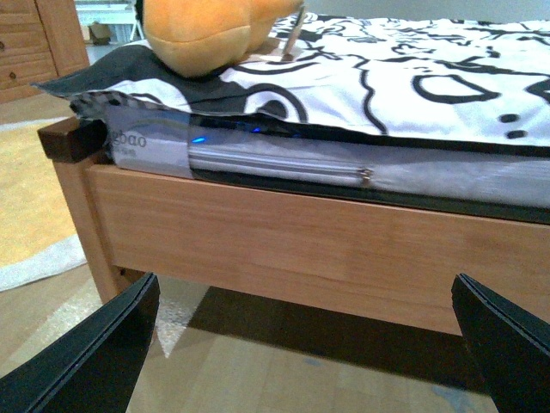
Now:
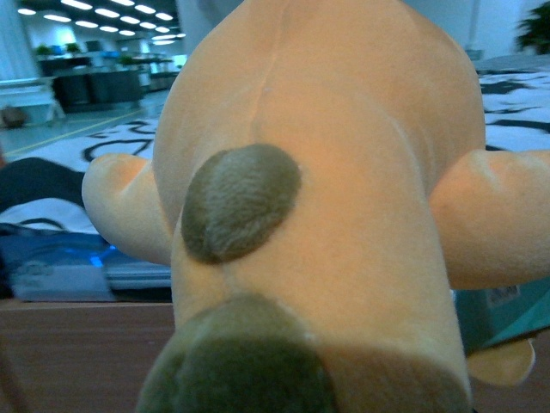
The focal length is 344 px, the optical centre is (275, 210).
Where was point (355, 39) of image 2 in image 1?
out of view
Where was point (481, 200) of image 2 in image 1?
out of view
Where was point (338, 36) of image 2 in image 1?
out of view
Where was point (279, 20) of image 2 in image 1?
out of view
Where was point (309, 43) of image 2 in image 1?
out of view
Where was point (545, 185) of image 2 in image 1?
out of view
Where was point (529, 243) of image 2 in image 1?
out of view
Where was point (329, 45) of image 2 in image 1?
out of view
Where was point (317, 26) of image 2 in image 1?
out of view
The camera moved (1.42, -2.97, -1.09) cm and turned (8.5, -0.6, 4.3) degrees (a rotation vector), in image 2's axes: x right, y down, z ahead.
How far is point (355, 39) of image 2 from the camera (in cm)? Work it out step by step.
In image 1: out of view, so can't triangulate
Depth ~ 9.5 cm
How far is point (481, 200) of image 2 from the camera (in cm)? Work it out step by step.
In image 1: out of view, so can't triangulate
Depth ~ 9.2 cm
